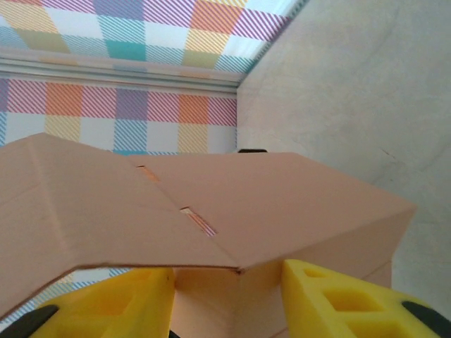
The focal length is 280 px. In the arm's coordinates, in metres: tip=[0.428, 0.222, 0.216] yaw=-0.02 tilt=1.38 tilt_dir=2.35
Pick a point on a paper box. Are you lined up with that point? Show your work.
Paper box: at (220, 218)
Spot straight below the gripper: right of the picture
Gap right in the picture ≈ -0.009 m
Gap up in the picture ≈ 0.020 m
Picture right, in the arm's axes = (cos(yaw), sin(yaw)) = (cos(-0.02), sin(-0.02)) = (1.000, -0.020)
Picture up, in the arm's axes = (-sin(yaw), cos(yaw)) = (0.020, 1.000)
Move = gap right × picture right + gap up × picture up = -0.009 × (1.000, -0.020) + 0.020 × (0.020, 1.000) = (-0.009, 0.020) m
New position = tip + move = (0.428, 0.222) + (-0.009, 0.020) = (0.419, 0.242) m
Length of the move = √((-0.009)² + 0.020²) = 0.022 m
Lined up (within 0.02 m)? 0.022 ≥ 0.02, so no
